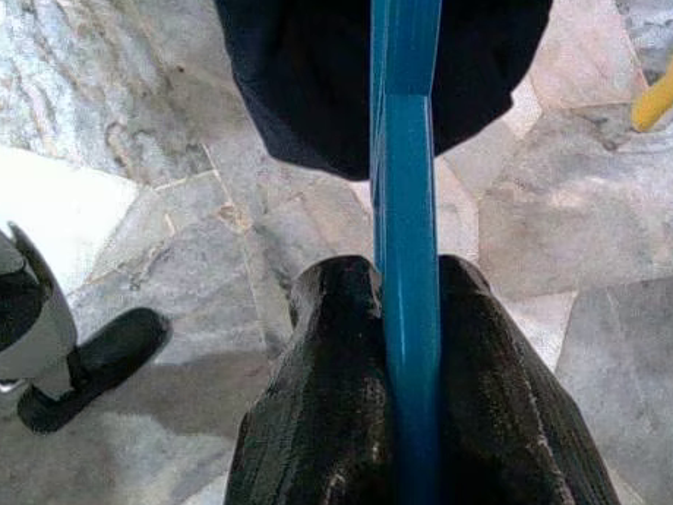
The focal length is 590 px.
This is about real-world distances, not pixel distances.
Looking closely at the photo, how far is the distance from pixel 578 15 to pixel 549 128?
0.796 feet

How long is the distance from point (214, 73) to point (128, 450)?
53.9 centimetres

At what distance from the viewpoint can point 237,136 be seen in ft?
2.840

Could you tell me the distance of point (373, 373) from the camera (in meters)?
0.066

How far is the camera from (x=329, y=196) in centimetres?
83.7

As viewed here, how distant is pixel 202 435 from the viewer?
0.718 metres

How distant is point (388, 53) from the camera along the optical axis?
8.5 cm

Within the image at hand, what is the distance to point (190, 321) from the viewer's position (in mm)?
764

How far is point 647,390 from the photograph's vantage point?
76.9 cm

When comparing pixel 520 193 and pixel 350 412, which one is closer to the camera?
pixel 350 412

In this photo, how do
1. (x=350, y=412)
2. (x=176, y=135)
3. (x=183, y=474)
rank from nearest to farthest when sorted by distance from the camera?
(x=350, y=412)
(x=183, y=474)
(x=176, y=135)

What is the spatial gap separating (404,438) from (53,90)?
3.120 feet

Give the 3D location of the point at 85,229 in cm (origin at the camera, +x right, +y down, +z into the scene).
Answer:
(-32.7, -3.0, 80.5)

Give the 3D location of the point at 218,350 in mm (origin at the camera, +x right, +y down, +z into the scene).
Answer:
(-145, 123, 752)

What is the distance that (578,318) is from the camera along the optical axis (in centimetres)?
80.0

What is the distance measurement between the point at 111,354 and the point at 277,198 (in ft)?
0.955

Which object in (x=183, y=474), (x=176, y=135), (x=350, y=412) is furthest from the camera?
(x=176, y=135)

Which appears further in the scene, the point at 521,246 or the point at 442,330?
the point at 521,246

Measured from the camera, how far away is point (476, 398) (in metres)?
0.062

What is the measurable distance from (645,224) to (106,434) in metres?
0.793

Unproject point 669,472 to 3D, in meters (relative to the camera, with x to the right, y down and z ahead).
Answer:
(0.436, 0.288, 0.733)

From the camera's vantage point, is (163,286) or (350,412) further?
(163,286)

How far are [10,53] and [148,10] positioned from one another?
205mm
